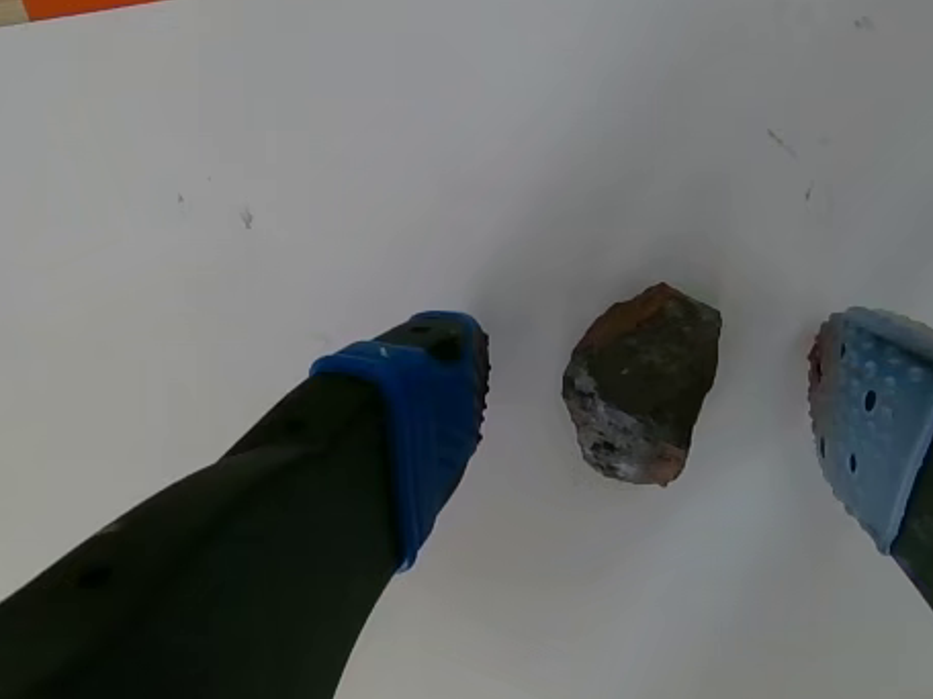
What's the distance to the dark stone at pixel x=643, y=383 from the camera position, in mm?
106 millimetres, roughly.
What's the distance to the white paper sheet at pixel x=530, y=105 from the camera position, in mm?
111 millimetres, roughly.
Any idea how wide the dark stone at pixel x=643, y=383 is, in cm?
About 1.9 centimetres, judging by the image.
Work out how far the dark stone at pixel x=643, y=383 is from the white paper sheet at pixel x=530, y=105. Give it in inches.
Estimated: 1.6 inches.
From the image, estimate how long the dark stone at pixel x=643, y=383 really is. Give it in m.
Probably 0.028 metres.
